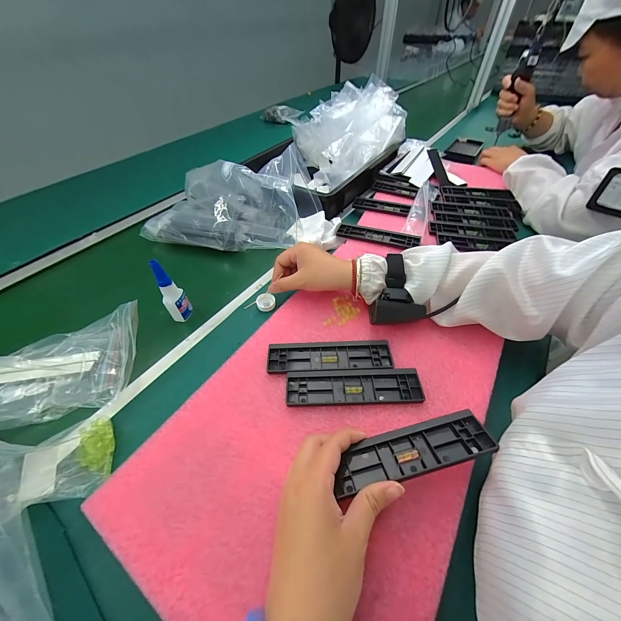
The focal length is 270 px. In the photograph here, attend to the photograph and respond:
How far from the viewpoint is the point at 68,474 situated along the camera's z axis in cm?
27.2

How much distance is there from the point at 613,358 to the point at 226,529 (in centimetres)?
35.5

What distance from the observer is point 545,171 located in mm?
567

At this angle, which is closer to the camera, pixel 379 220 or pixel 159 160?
pixel 379 220

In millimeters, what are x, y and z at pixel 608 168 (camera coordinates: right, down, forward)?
(544, -259, 485)

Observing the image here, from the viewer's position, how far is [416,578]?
214 millimetres

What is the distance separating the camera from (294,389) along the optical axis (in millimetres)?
321

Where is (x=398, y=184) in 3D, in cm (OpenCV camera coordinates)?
(22.1, -31.6, 66.6)

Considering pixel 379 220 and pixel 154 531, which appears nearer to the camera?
pixel 154 531

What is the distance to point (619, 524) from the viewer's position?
158 mm

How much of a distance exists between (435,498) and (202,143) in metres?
1.227

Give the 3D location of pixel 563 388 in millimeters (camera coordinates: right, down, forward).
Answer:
(213, 66, 223)

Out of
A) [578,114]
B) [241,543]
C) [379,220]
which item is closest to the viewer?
[241,543]

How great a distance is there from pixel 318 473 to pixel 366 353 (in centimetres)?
17.0

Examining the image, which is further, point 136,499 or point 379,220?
point 379,220

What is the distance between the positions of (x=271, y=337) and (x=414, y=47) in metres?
2.793

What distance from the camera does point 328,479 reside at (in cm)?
20.9

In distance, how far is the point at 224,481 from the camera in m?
0.265

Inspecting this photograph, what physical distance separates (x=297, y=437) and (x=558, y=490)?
0.707 ft

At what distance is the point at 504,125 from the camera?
77.7 centimetres

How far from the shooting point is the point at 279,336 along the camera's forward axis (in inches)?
14.89

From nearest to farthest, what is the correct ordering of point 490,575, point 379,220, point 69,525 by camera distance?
point 490,575 < point 69,525 < point 379,220

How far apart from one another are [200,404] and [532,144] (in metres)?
1.164
